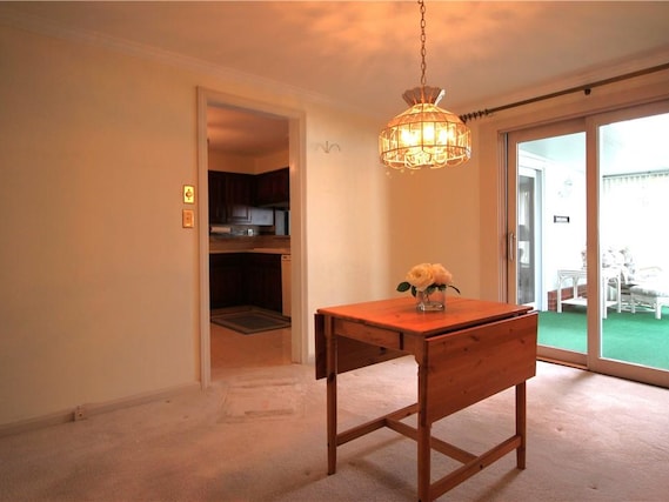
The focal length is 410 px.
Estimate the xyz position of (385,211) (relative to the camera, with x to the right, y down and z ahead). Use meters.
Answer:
(0.49, -0.39, 3.96)

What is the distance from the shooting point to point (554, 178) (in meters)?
3.46

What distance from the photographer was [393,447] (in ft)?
6.53

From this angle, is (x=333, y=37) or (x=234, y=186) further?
(x=234, y=186)

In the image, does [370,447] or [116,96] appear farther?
[116,96]

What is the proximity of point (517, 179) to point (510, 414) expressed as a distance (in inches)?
79.3

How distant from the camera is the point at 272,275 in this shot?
17.9ft

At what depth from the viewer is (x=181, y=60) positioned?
2.69 m

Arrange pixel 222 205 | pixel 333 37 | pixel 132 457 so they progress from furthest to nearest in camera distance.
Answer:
pixel 222 205, pixel 333 37, pixel 132 457

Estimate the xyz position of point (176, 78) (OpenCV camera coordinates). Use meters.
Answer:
(-1.03, -1.13, 2.72)

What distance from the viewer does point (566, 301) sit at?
340cm

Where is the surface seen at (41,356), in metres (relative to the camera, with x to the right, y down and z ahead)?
(-1.60, 0.58, 2.30)

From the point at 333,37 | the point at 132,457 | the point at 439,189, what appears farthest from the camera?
the point at 439,189

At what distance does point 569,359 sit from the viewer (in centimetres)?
317

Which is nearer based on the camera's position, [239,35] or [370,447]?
[370,447]

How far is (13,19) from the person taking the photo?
219 centimetres

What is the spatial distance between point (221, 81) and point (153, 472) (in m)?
2.41

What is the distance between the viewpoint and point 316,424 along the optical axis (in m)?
2.24

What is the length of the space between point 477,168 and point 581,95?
926 mm

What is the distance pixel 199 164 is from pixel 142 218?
20.4 inches

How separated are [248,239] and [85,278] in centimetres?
394

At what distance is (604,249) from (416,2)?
2.25 meters

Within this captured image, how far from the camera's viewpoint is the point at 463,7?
209 cm
